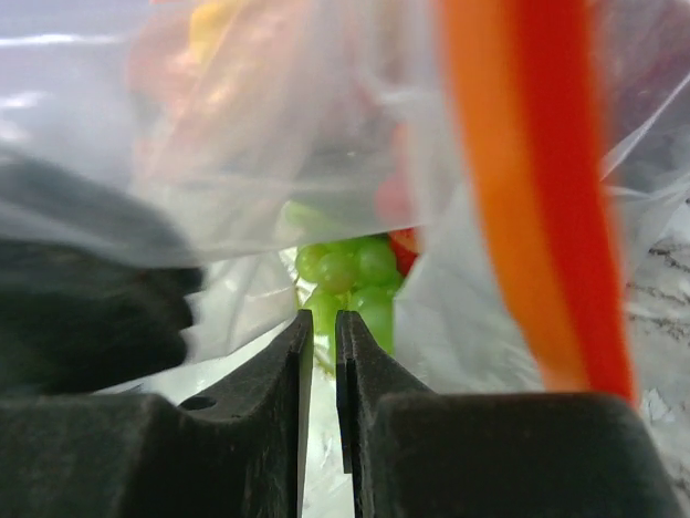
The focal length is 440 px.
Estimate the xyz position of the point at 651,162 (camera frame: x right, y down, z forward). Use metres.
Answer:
(0.111, -0.035, 0.155)

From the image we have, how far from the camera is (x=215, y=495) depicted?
45mm

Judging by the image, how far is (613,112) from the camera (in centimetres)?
16.1

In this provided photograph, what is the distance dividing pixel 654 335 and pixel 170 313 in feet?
0.525

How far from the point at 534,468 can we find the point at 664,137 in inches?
6.69

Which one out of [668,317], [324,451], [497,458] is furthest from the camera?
[324,451]

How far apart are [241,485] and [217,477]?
0.038 feet

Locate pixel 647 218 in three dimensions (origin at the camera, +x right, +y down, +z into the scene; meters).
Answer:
(0.107, -0.014, 0.153)

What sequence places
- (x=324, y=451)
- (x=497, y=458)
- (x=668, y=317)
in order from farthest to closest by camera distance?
(x=324, y=451)
(x=668, y=317)
(x=497, y=458)

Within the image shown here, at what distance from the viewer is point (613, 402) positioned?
35mm

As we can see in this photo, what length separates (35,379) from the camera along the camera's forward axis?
4.1 centimetres

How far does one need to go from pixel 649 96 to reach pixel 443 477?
0.180m

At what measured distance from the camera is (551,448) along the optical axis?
3.2cm

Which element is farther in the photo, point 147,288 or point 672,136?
point 672,136

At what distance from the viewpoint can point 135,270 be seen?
42mm

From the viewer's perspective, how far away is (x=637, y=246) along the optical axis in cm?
15.3

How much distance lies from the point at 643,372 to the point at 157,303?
16.1 centimetres

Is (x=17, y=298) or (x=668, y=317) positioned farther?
(x=668, y=317)

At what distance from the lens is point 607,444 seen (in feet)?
0.104

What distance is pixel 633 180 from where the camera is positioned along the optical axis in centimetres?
15.8

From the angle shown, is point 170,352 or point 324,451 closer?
point 170,352

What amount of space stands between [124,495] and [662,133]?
0.625 ft

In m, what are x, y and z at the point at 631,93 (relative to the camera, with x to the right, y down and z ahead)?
(0.105, -0.061, 0.158)
